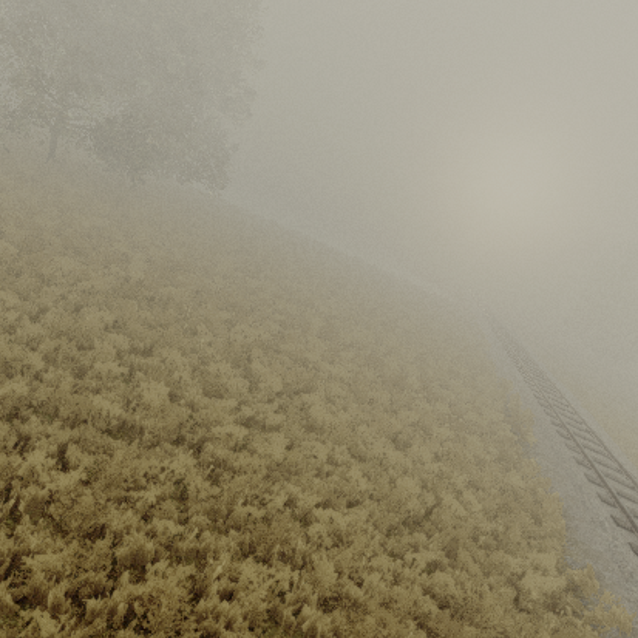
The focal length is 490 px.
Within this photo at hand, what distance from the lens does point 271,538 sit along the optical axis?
7.21 m

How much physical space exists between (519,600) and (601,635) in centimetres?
136

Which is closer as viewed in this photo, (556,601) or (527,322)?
(556,601)

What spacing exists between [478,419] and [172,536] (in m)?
11.6

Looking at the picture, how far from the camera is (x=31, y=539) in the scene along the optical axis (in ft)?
18.5

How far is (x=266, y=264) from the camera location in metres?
26.9

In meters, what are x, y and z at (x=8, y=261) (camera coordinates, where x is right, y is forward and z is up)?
(-7.71, 13.03, 1.37)

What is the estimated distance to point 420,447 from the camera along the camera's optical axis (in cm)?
1163

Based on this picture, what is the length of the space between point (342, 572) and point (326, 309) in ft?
51.9

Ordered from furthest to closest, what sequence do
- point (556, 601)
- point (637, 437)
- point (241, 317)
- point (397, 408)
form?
point (637, 437) > point (241, 317) > point (397, 408) > point (556, 601)

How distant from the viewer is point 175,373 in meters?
10.8

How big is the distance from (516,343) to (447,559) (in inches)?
1306

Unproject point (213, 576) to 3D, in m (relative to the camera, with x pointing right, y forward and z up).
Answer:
(-1.28, 6.01, -3.20)

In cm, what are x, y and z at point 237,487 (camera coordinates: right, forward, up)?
(-132, 811, -280)

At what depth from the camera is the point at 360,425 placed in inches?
456

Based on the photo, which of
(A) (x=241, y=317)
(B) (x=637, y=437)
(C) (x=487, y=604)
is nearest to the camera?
(C) (x=487, y=604)

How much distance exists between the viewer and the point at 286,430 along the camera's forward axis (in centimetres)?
1074

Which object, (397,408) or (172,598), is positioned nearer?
(172,598)

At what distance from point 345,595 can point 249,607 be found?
1.63 m

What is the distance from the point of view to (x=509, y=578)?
8.59 m

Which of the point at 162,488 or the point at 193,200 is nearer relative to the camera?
the point at 162,488
